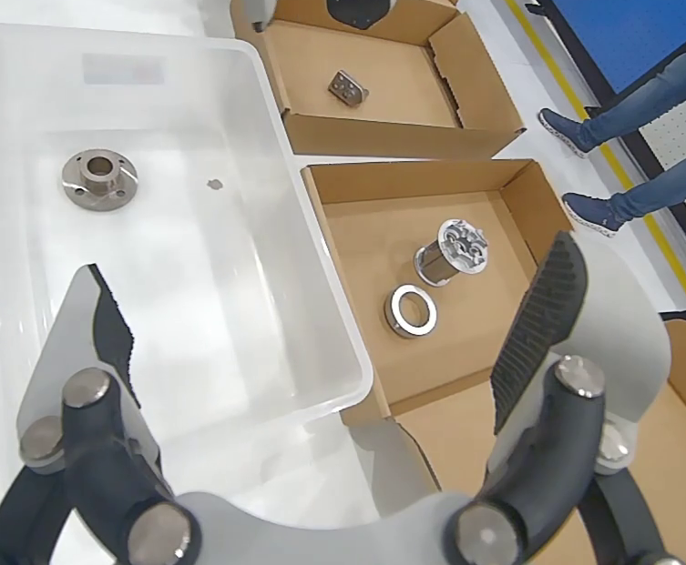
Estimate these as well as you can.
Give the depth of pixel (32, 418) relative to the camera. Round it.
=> About 8 centimetres.
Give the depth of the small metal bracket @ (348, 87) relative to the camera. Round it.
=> About 48 centimetres.
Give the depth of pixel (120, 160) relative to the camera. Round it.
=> About 34 centimetres.
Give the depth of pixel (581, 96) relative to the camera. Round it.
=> About 194 centimetres.
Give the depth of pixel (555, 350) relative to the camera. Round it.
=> About 8 centimetres.
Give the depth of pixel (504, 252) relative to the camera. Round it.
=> About 52 centimetres.
